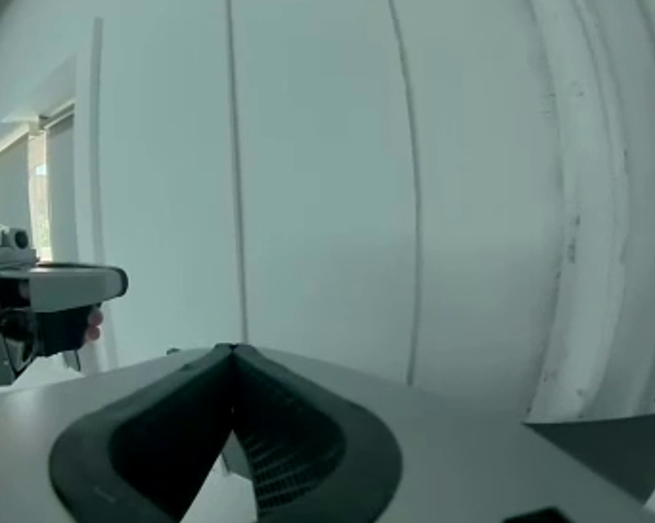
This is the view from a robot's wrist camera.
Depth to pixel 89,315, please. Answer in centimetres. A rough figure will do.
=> 21 cm
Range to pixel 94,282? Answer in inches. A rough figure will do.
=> 7 in
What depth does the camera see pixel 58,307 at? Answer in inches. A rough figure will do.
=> 6 in
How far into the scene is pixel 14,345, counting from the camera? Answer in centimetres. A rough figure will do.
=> 15 cm
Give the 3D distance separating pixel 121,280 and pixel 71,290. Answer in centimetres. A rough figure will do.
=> 4 cm
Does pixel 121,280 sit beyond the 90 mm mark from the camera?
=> Yep
